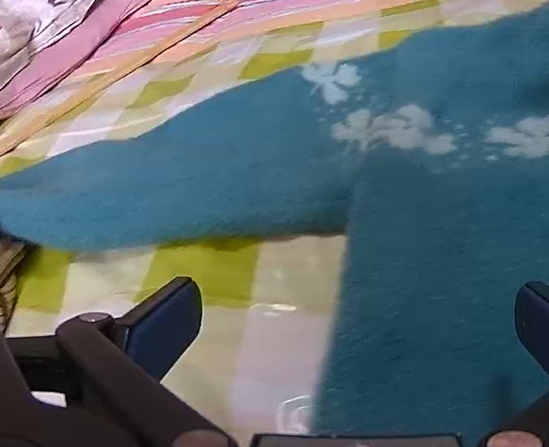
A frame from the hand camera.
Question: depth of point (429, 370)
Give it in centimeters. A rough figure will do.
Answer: 17 cm.

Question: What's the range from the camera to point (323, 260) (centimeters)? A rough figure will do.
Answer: 25 cm.

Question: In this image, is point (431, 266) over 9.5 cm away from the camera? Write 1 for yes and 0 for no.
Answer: 1

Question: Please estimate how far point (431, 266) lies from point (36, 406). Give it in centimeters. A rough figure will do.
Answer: 16 cm.

